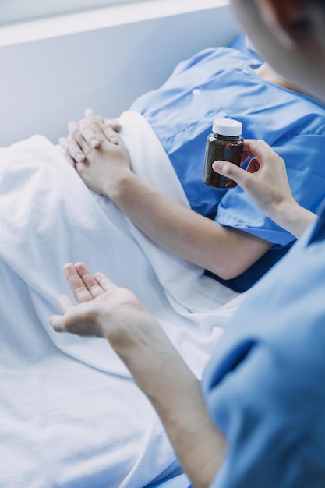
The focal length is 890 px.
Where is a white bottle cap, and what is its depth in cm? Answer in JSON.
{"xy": [227, 127], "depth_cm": 108.7}
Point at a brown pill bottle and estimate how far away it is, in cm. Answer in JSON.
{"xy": [223, 150], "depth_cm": 111.0}
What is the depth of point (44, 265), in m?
1.18
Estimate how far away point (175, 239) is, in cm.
123.4
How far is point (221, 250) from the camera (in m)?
1.22
